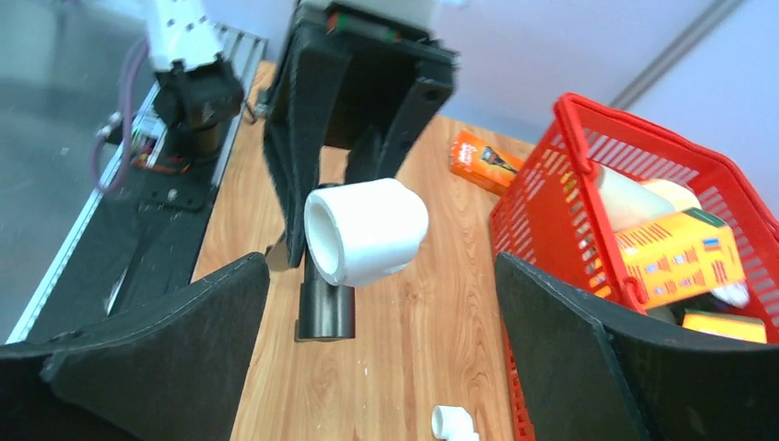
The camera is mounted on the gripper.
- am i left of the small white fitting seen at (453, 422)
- Yes.
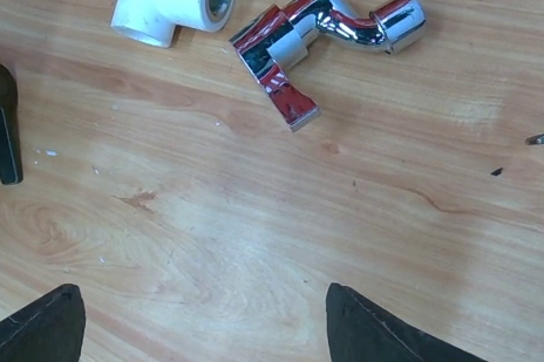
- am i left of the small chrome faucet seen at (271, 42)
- Yes.
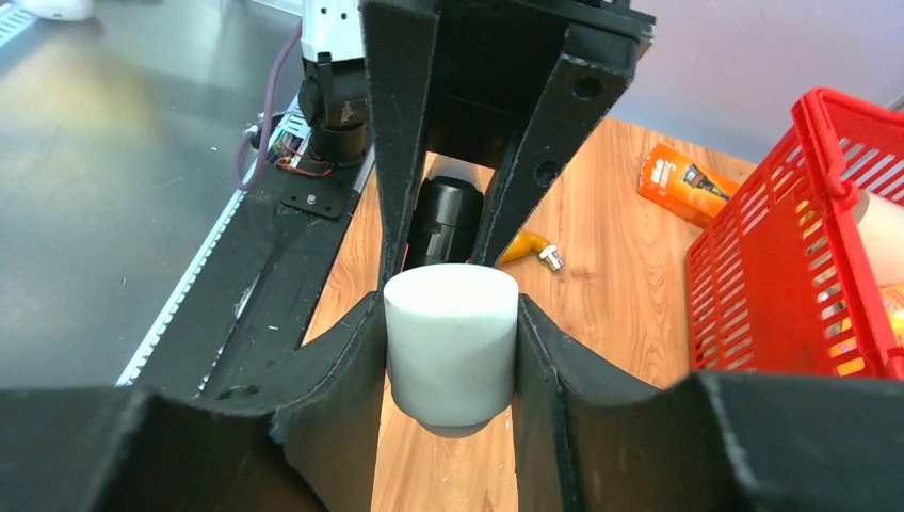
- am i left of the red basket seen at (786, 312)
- Yes.
